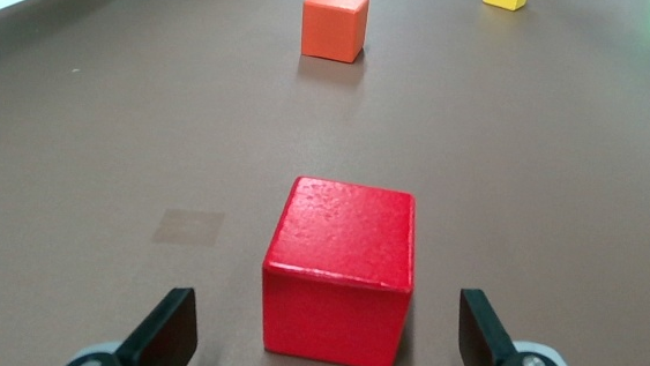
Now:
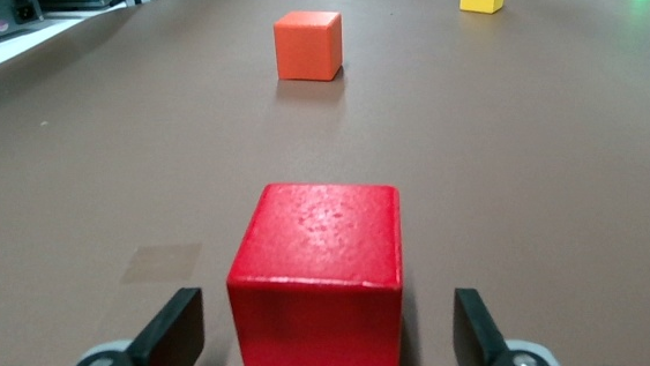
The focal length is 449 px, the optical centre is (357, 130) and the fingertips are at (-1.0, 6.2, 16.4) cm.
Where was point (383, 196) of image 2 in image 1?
[401, 203]
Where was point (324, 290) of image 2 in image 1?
[346, 284]
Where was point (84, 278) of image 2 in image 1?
[118, 233]
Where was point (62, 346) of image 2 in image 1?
[100, 293]
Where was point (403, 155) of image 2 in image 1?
[414, 151]
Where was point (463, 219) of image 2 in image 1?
[464, 222]
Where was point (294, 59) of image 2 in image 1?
[319, 38]
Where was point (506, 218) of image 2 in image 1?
[504, 226]
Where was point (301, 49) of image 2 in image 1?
[327, 29]
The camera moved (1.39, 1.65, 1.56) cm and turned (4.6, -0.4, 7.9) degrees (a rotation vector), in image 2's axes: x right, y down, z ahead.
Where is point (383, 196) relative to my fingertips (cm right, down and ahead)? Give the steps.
In image 1: (401, 203)
Lens distortion: small
With the camera's turn undone = (401, 203) rotated by (-4.6, 0.4, -7.9) degrees = (417, 233)
Disparity in y = 233 − 196 = 37 px
Pixels from centre = 233 − 130 = 103 px
Depth = (focal length × move down − pixels from centre × move ahead) / disparity = (449 × 1.65 − 103 × 1.56) / 37 = (740.85 − 160.68) / 37 = 580.17 / 37 = 15.7 cm
Right of the camera = (x − centre x) × depth / focal length = (383 − 357) × 15.7 / 449 = 0.9 cm
Down from the camera = (y − centre y) × depth / focal length = (196 − 130) × 15.7 / 449 = 2.3 cm
Offset = (right, down, depth) − fingertips = (0.9, 2.3, 15.7) − (-1.0, 6.2, 16.4) = (1.9, -3.9, -0.7) cm
Would closing now pinch that exact spot? no
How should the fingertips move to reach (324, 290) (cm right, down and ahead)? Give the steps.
In image 1: (346, 284)
Lens distortion: small
With the camera's turn undone = (346, 284) rotated by (-4.6, 0.4, -7.9) degrees = (373, 325)
Disparity in x = 373 − 324 = 49 px
Pixels from centre = 373 − 357 = 16 px
Depth = (focal length × move right − pixels from centre × move ahead) / disparity = (449 × 1.39 − 16 × 1.56) / 49 = (624.11 − 24.96) / 49 = 599.15 / 49 = 12.2 cm
Right of the camera = (x − centre x) × depth / focal length = (324 − 357) × 12.2 / 449 = -0.9 cm
Down from the camera = (y − centre y) × depth / focal length = (290 − 130) × 12.2 / 449 = 4.3 cm
Offset = (right, down, depth) − fingertips = (-0.9, 4.3, 12.2) − (-1.0, 6.2, 16.4) = (0.1, -1.9, -4.2) cm
Would closing now pinch that exact spot? no
